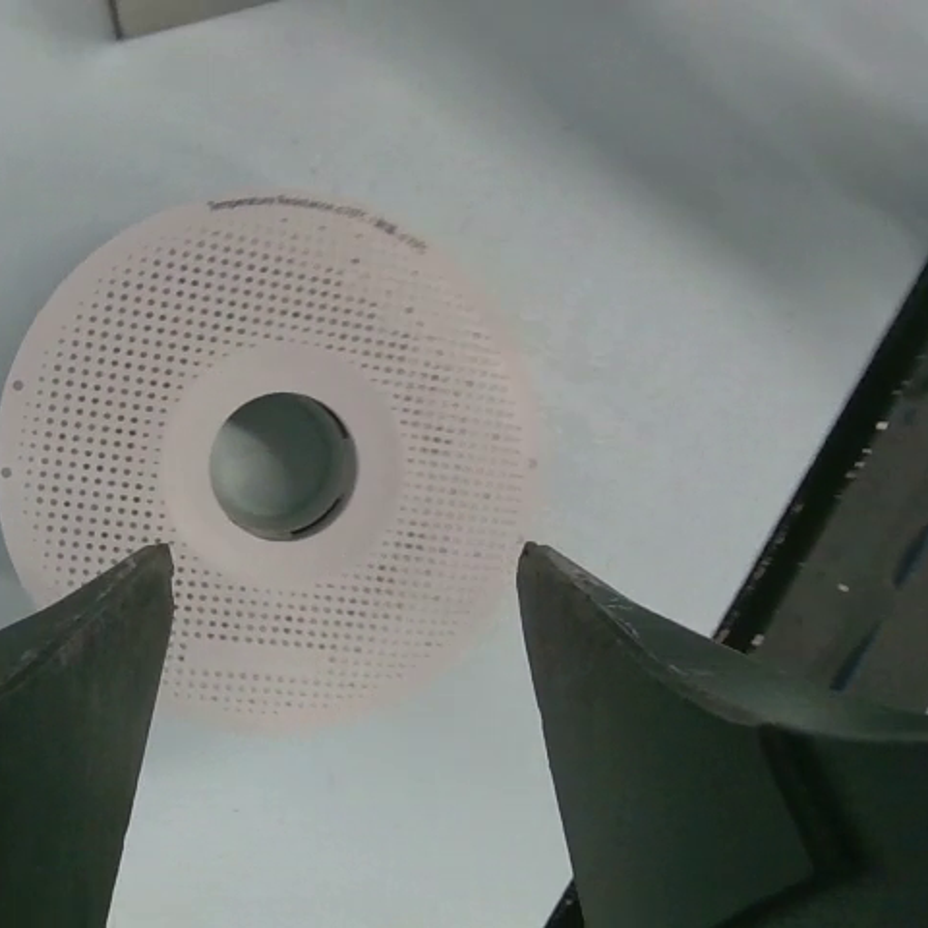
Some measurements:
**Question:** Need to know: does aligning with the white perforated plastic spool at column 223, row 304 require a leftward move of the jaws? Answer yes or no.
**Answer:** Yes

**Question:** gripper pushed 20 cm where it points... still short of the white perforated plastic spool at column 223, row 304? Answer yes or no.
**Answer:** No

